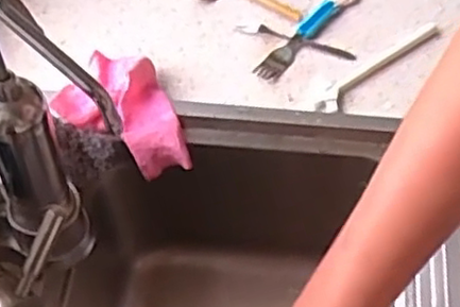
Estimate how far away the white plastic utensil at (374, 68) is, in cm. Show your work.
Edges: (316, 111), (434, 23)
Actual size ≈ 14.7 cm
Size in the image = √((434 - 316)² + (111 - 23)²) = 147 px
Focal length ≈ 710 px
Distance = focal length · actual size / size in the image = 710 · 14.7 / 147 = 71.0 cm
